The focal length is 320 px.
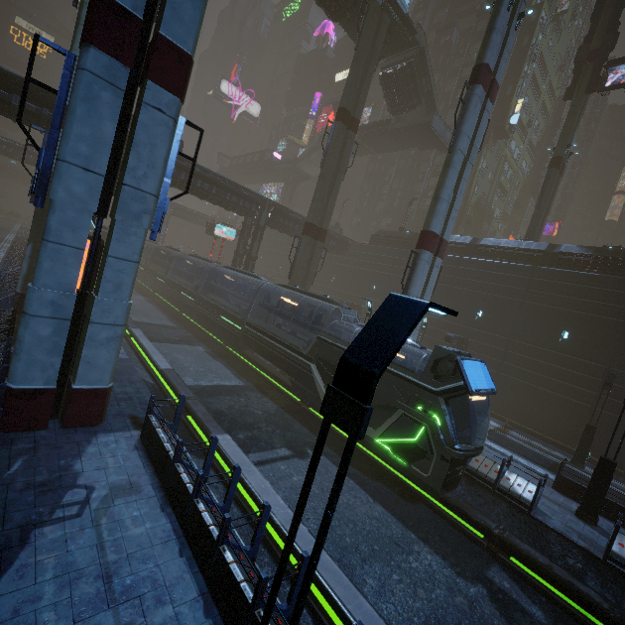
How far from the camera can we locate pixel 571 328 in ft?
74.7

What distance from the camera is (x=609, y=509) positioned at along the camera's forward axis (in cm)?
1263

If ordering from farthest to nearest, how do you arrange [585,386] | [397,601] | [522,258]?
[522,258], [585,386], [397,601]

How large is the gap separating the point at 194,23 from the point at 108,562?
38.7 ft

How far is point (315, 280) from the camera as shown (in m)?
43.0

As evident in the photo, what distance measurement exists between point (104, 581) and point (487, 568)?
10.2 m

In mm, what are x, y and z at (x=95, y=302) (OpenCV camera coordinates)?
(-5529, -266, 8091)

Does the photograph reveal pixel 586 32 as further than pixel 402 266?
Yes

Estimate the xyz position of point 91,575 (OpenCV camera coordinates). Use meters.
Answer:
(-3.58, 4.27, 5.16)

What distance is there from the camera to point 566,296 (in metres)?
23.2

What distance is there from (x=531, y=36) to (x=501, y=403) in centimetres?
4456

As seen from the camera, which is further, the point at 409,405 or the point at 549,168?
the point at 549,168

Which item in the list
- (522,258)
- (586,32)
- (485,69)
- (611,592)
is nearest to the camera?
(611,592)

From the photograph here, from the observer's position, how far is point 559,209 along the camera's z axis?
194 feet

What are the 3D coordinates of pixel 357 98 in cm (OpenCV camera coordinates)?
(355, -1688, 2501)

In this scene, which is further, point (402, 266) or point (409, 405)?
point (402, 266)

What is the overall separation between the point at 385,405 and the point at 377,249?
86.5 feet

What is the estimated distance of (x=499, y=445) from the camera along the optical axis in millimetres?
17496

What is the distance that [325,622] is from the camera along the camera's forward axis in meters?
6.42

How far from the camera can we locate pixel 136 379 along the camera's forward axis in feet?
41.1

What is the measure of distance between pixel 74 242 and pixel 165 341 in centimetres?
1549

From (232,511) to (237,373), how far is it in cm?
1167

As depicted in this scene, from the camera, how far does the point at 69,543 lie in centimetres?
557
